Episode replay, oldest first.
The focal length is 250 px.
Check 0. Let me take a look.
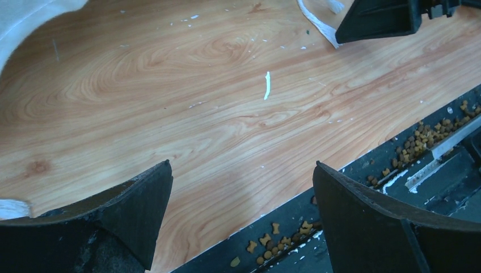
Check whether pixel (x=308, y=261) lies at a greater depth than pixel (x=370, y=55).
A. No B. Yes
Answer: A
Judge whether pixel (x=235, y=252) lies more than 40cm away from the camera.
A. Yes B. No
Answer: B
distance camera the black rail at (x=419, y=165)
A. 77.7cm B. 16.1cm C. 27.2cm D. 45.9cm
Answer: C
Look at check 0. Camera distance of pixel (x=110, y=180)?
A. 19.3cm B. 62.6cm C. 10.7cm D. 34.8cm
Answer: A
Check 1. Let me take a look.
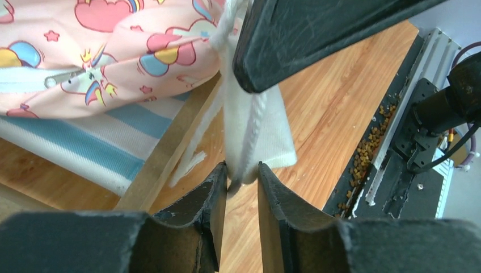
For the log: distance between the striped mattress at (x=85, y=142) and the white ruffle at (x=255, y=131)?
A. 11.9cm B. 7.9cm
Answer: A
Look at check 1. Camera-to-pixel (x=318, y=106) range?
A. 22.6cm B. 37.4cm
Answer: B
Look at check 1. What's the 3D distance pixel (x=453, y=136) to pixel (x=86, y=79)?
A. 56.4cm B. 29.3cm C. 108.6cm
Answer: A
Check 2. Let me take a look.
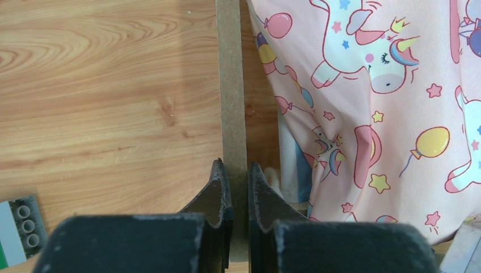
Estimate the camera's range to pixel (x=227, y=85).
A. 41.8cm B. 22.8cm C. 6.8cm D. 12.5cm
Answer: D
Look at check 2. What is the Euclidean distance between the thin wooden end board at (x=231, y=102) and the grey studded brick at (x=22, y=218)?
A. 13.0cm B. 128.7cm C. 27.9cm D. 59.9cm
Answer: C
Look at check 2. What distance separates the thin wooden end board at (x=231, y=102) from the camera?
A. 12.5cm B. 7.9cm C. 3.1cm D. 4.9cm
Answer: A
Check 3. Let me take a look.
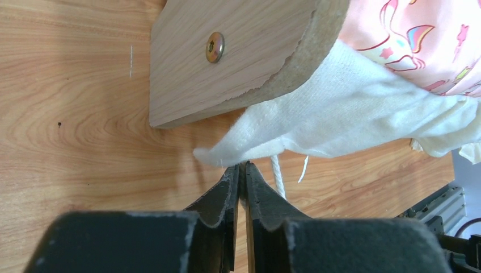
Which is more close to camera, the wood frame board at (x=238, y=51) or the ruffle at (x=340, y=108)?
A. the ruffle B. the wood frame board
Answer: B
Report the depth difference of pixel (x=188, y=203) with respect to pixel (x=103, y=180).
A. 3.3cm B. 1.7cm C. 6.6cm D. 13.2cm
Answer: A
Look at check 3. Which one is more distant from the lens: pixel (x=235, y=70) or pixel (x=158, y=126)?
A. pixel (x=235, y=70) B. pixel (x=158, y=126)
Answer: B
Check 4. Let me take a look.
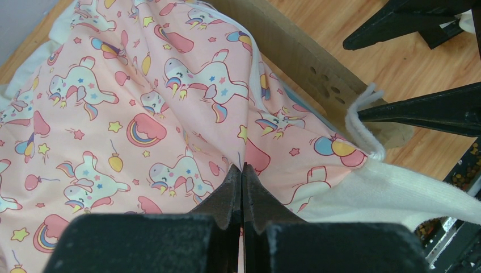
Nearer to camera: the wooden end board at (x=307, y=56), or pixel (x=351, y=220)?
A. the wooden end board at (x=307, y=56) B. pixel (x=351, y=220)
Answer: B
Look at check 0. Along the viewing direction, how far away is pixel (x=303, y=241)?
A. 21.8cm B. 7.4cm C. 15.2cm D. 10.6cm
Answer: A
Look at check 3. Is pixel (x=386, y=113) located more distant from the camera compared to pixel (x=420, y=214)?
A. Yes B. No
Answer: B
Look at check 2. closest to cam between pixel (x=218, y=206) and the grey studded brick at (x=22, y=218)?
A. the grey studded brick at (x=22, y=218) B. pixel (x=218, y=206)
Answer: B
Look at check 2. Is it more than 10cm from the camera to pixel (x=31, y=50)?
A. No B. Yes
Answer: B
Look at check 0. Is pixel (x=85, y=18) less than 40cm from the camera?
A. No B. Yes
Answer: B
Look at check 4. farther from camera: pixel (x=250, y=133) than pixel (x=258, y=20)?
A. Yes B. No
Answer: B
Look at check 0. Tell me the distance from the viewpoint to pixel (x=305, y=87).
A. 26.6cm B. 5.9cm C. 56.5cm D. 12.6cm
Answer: A
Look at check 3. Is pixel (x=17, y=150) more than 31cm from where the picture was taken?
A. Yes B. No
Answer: B
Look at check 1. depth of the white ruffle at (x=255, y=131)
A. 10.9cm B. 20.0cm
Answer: A
